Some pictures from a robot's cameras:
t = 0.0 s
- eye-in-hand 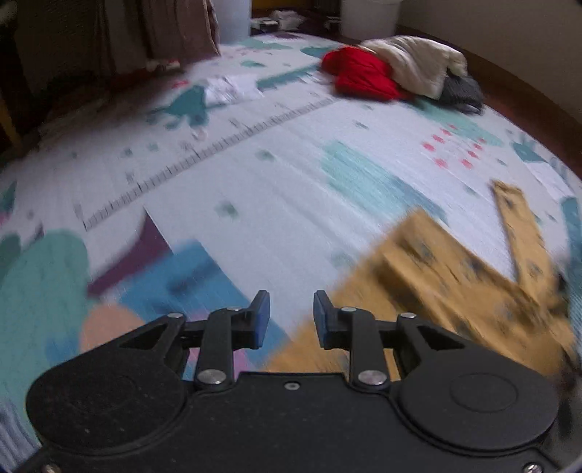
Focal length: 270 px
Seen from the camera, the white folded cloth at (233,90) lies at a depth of 0.522 m.
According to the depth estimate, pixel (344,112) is 0.469 m from the camera.
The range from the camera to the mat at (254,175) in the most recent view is 0.349 m.
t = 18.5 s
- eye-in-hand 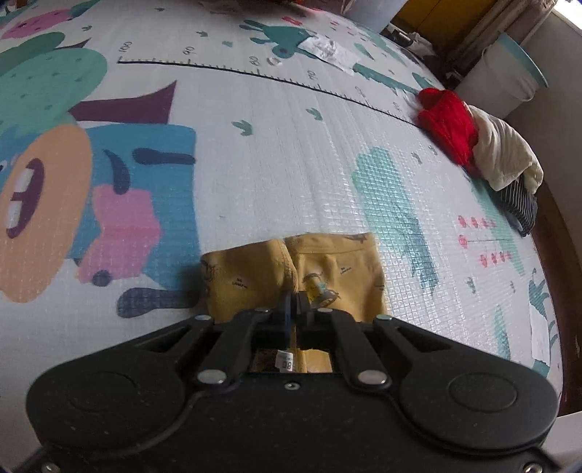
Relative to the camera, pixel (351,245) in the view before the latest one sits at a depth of 0.286 m.
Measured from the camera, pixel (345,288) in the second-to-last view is 0.252 m away.
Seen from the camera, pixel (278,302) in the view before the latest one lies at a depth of 0.244 m.
